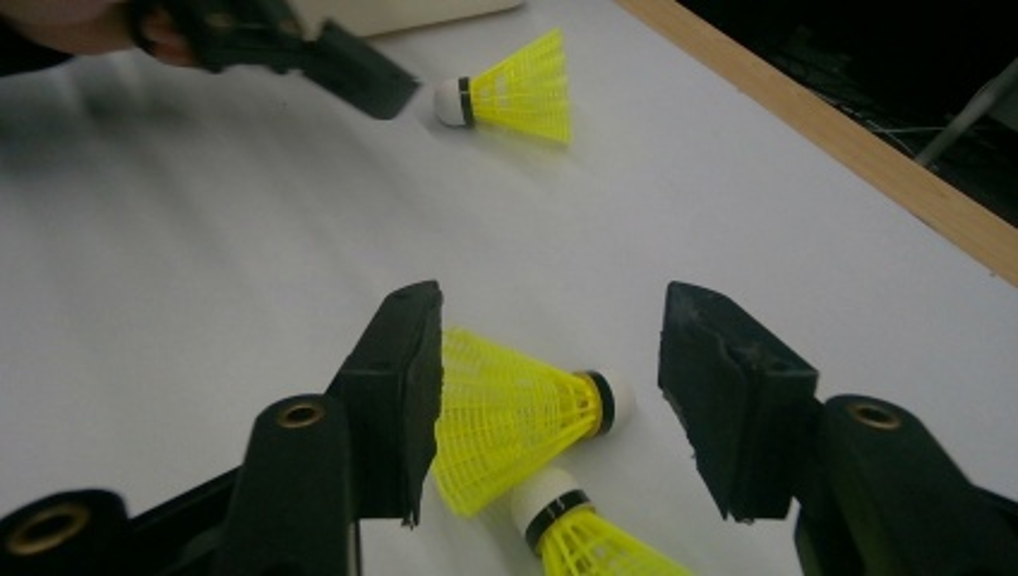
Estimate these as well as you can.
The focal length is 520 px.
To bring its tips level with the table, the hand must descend 4.5 inches.
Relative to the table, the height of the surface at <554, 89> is 1.2 inches.
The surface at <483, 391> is 0.8 inches above the table.
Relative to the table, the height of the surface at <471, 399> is 0.7 inches.
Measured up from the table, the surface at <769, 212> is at 0.0 inches.
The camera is 8.2 inches above the table.
